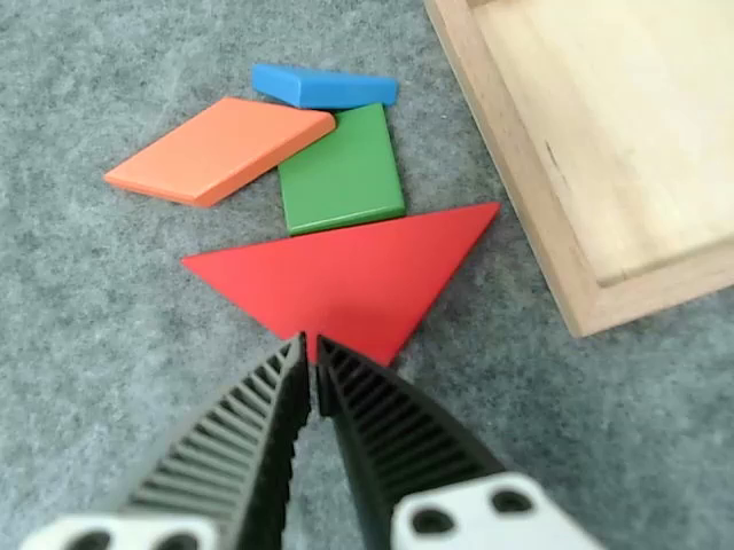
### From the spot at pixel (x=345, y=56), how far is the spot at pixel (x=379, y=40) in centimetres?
1.3 centimeters

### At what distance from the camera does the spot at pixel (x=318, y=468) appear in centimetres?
14.7 centimeters

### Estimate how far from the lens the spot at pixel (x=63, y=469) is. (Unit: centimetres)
15.4 centimeters

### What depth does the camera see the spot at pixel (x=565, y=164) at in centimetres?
16.0 centimeters

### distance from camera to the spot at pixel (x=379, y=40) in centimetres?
17.9 centimeters

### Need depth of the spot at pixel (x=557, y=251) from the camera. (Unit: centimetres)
14.7 centimeters

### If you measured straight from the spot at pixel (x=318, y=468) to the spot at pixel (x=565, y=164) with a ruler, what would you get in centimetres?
11.7 centimeters

